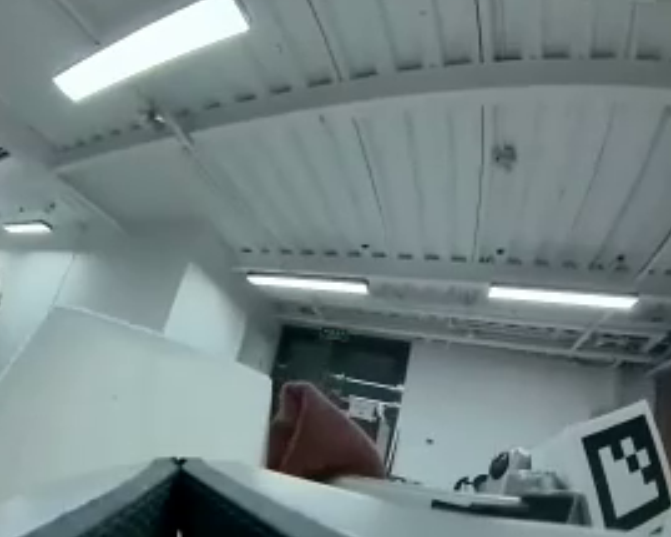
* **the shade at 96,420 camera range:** 123 mm.
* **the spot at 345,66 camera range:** 1996 mm.
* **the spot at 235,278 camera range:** 4216 mm.
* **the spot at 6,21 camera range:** 1523 mm.
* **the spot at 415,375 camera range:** 4856 mm.
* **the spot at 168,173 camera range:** 3010 mm.
